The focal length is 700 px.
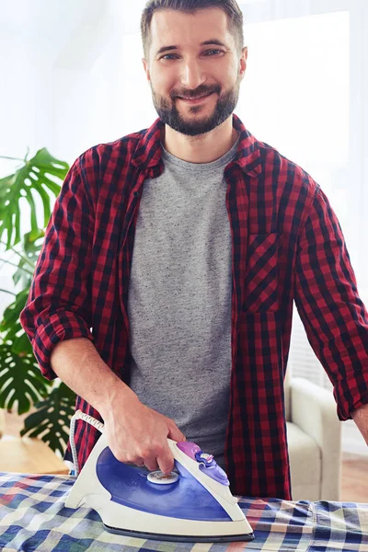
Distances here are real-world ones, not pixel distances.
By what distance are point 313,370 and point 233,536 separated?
2691 millimetres

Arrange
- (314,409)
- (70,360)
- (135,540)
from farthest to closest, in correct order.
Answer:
1. (314,409)
2. (70,360)
3. (135,540)

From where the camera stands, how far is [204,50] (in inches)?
49.5

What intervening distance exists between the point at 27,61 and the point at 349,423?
2.75m

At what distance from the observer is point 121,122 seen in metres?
4.09

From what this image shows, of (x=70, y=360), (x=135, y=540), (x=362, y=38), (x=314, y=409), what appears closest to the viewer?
(x=135, y=540)

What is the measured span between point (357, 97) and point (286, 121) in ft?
1.21

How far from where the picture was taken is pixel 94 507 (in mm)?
1067

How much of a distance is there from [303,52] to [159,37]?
2.28 metres

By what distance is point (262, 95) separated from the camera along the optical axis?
351 centimetres

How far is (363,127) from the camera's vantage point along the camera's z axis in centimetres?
331

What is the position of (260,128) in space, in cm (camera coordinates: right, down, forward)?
(39, -75, 358)

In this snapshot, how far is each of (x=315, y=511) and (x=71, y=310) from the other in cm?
53

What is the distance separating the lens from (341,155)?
341 centimetres

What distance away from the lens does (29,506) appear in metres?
1.10

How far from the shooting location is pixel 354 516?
3.52ft

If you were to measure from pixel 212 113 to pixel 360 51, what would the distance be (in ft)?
7.39

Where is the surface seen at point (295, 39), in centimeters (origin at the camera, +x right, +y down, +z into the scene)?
(54, -114, 339)

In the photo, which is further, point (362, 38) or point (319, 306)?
point (362, 38)

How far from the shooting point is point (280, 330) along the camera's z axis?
4.35 feet

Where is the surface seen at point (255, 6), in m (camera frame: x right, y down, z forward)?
(0.35, -1.34, 3.50)

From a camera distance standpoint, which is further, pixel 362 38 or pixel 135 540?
pixel 362 38
